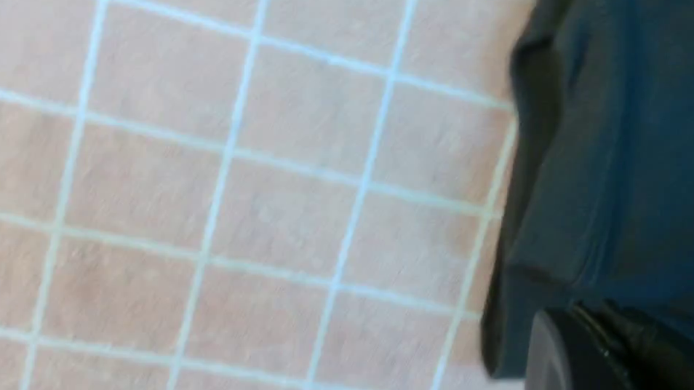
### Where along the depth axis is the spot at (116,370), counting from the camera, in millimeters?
It's about 229 mm away.

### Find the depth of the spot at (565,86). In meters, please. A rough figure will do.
That's 0.22 m.

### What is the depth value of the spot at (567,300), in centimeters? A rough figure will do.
Approximately 23 cm.

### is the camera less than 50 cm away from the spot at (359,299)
Yes

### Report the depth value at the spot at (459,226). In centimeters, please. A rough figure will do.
I'd estimate 24 cm.

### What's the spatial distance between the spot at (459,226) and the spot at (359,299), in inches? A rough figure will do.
About 2 in, straight-line.

